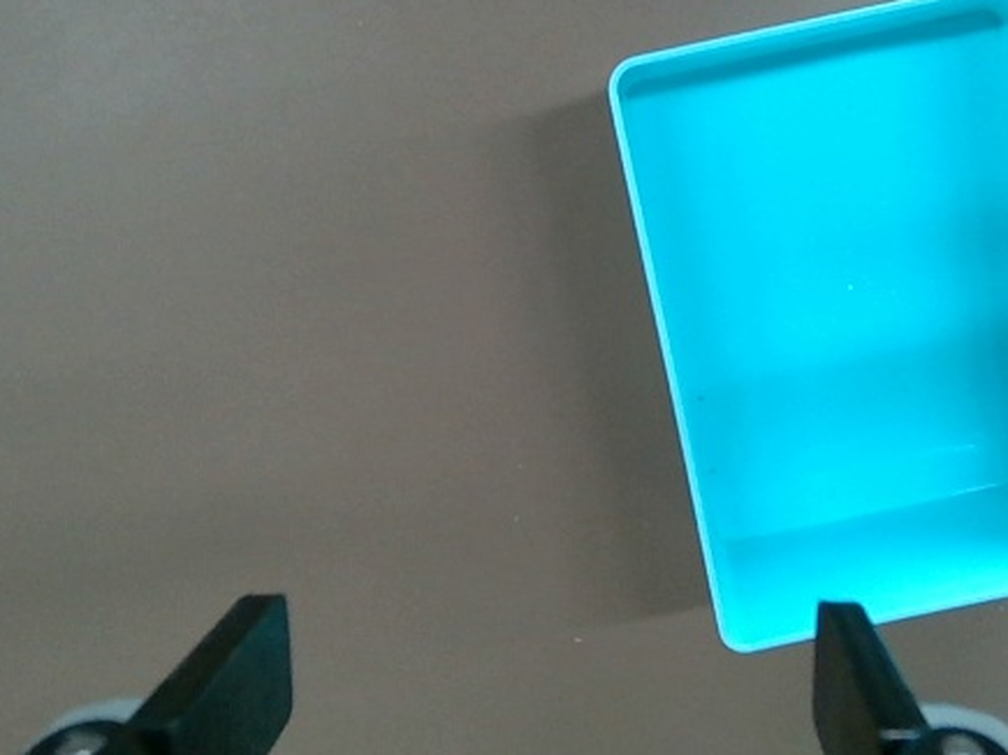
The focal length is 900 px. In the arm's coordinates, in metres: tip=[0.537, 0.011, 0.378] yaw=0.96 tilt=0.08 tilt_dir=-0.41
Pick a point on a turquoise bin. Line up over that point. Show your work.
Turquoise bin: at (879, 198)
Where the gripper would land: (584, 270)
Gap right in the image ≈ 0.176 m
Gap up in the image ≈ 0.040 m
Image right, in the arm's axes = (cos(yaw), sin(yaw)) = (cos(0.96), sin(0.96)) = (0.574, 0.819)
Image up, in the arm's axes = (-sin(yaw), cos(yaw)) = (-0.819, 0.574)
Move = gap right × image right + gap up × image up = 0.176 × (0.574, 0.819) + 0.040 × (-0.819, 0.574) = (0.068, 0.167) m
New position = tip + move = (0.537, 0.011) + (0.068, 0.167) = (0.605, 0.178) m
Length of the move = √(0.068² + 0.167²) = 0.180 m
Lined up already (within 0.02 m)? 0.180 ≥ 0.02, so no
